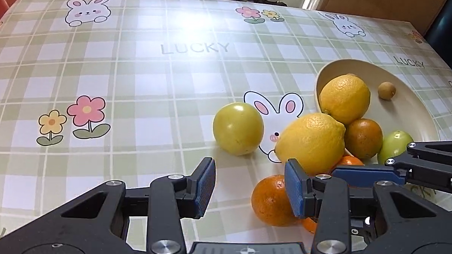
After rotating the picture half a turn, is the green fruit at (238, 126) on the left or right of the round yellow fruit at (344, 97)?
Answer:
Right
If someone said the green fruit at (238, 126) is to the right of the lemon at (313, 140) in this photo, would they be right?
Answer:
No
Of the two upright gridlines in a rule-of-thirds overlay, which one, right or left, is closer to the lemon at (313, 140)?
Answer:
Right
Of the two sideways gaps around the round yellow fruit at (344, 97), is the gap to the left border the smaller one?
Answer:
No
